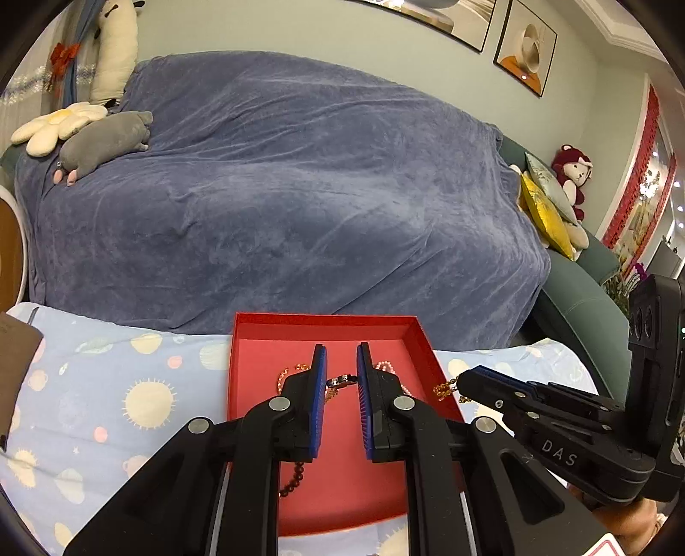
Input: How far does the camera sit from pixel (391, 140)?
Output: 98.2 centimetres
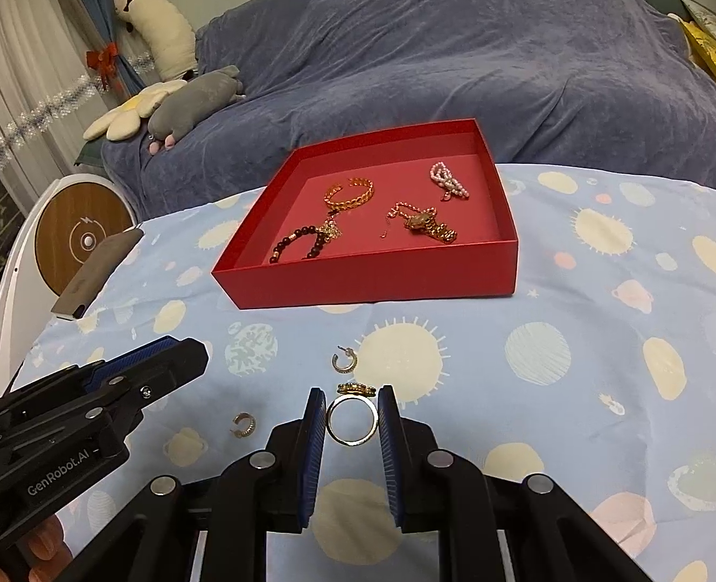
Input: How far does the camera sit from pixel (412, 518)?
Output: 6.0 centimetres
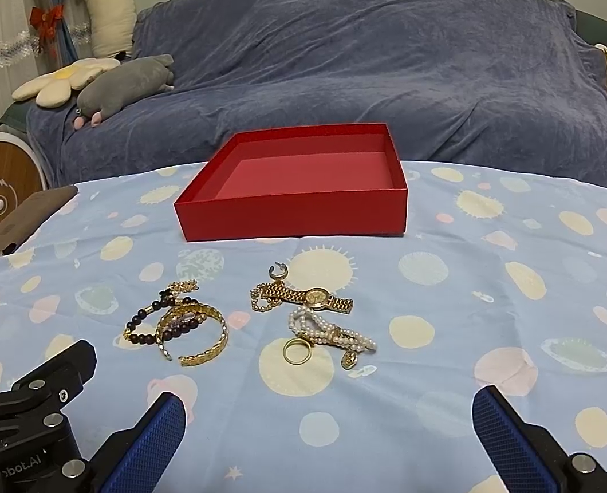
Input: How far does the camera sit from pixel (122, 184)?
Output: 55.2 centimetres
